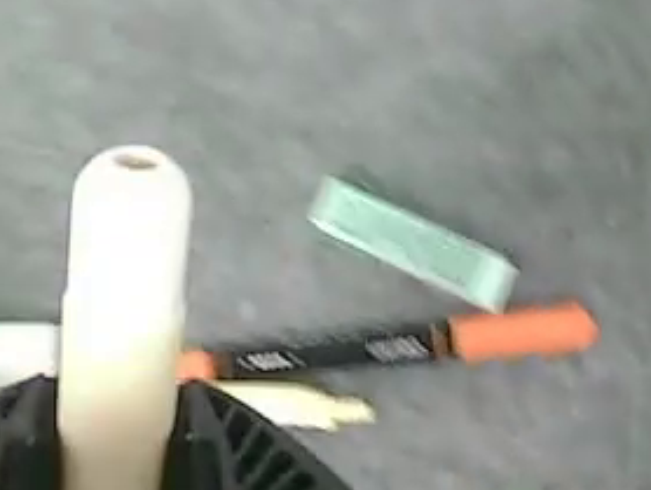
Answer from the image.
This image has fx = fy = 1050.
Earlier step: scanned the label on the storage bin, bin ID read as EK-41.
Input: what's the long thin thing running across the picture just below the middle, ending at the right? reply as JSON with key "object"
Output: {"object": "marker pen"}
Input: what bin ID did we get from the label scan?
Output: The bin ID was EK-41.
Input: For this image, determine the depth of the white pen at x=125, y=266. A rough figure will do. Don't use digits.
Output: Eleven centimetres
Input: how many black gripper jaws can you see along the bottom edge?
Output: Two
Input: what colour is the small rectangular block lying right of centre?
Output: Light green
